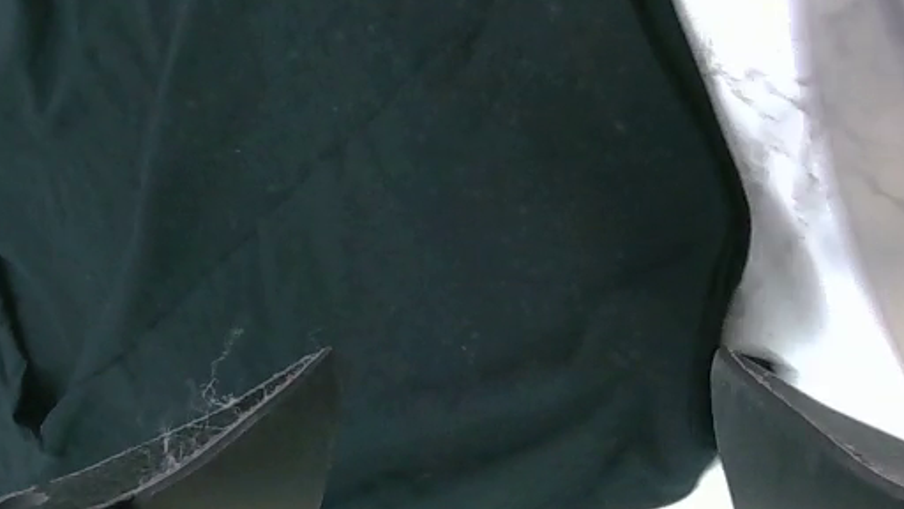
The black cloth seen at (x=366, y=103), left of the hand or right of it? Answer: Left.
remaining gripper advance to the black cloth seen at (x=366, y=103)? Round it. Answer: 0.11 metres.
